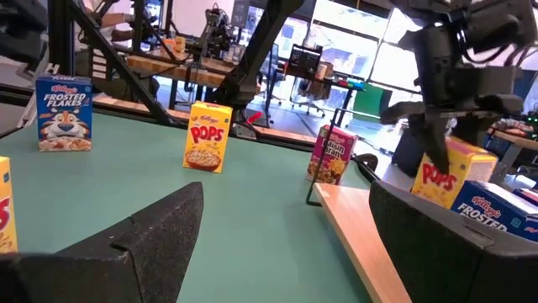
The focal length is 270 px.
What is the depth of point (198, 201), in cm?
9.9
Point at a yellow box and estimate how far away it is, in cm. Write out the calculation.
Location: (210, 119)
Endpoints: (201, 169), (212, 103)
Size in pixels = √((212 - 201)² + (169 - 103)²) = 67 px
Real size ≈ 13.9 cm
Distance from the camera = focal length × real size / size in pixels = 270 × 13.9 / 67 = 56.0 cm
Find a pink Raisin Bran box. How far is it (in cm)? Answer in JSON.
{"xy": [342, 141], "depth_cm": 58.1}
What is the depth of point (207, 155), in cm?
55.4
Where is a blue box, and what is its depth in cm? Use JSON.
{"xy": [486, 203], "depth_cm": 27.6}
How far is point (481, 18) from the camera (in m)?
0.350
